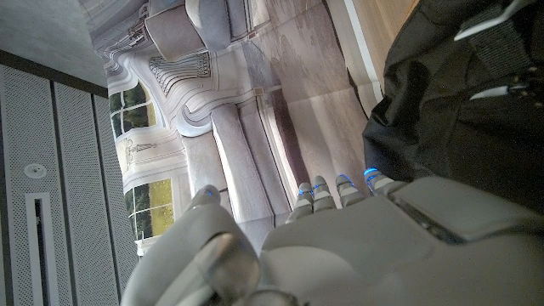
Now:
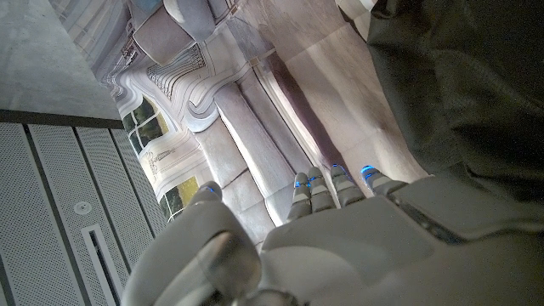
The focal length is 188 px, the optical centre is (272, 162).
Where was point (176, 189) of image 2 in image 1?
[147, 186]
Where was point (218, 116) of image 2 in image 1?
[210, 129]
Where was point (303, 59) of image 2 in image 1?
[304, 106]
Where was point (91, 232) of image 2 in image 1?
[37, 200]
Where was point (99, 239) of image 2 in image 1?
[44, 209]
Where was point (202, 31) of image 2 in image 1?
[216, 43]
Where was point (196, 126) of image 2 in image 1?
[186, 130]
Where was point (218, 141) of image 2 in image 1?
[204, 153]
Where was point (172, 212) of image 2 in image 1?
[137, 209]
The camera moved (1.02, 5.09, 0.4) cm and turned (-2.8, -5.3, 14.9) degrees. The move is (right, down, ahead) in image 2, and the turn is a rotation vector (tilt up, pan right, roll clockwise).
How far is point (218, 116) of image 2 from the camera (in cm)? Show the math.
Same point in image 1: (210, 129)
Lens distortion: small
With the camera's turn undone = (210, 129) rotated by (2.8, 5.3, -14.9) degrees = (221, 135)
Parallax in y = 135 - 116 = 19 px
Pixels from centre = 135 - 162 = -27 px
Depth = (focal length × move down - pixels from centre × move ahead) / parallax = (188 × 5.09 - (-27) × 0.4) / 19 = (956.92 - (-10.8)) / 19 = 967.72 / 19 = 50.9 cm
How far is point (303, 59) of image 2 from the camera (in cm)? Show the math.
Same point in image 1: (304, 106)
Lens distortion: small, but non-square pixels can throw off triangulation
Depth ≈ 42.3 cm
